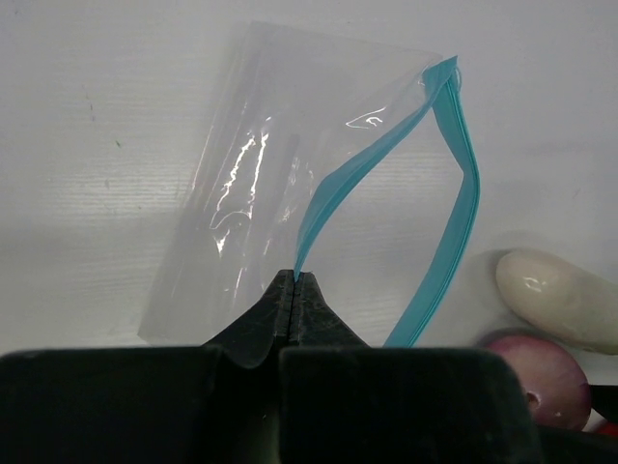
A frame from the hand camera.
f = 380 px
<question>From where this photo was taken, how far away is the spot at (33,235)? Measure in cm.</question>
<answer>25.1 cm.</answer>
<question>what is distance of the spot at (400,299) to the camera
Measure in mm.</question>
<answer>296 mm.</answer>
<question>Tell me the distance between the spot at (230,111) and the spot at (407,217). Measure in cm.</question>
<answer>15.3 cm.</answer>
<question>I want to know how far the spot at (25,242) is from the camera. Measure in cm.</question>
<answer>25.0 cm.</answer>
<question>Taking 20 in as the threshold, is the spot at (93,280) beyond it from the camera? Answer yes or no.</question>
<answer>No.</answer>
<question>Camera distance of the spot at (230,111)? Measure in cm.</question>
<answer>26.5 cm.</answer>
